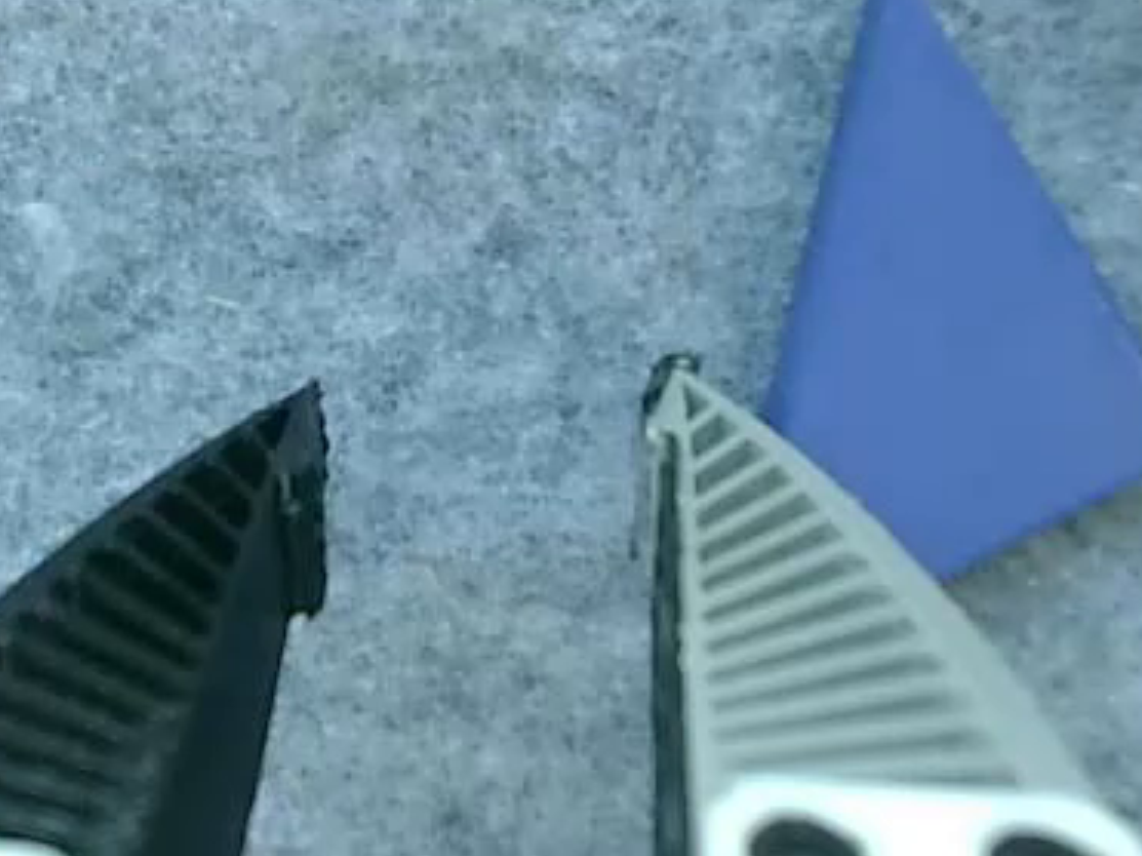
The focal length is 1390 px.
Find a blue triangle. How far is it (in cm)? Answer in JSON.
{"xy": [965, 374], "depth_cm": 11.6}
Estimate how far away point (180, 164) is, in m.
0.133
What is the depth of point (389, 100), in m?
0.129
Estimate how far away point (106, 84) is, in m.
0.133
